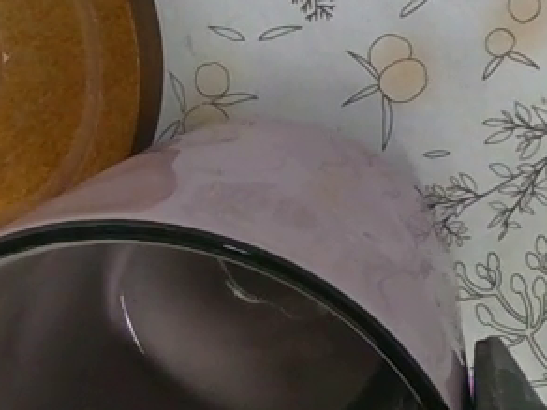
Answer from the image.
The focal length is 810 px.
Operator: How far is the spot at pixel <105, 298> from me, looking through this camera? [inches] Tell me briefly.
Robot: Depth: 7.0 inches.
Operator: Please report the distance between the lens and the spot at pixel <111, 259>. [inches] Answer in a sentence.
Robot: I'd say 6.9 inches.
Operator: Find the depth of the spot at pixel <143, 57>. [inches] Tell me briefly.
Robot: Maybe 7.4 inches.
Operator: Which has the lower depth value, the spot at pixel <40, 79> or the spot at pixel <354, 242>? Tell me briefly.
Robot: the spot at pixel <354, 242>
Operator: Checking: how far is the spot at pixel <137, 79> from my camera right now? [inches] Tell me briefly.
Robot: 7.4 inches.
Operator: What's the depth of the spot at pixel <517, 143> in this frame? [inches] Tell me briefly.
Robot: Depth: 6.8 inches.
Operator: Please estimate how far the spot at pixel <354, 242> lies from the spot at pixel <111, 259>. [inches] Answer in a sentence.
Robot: The distance is about 2.7 inches.
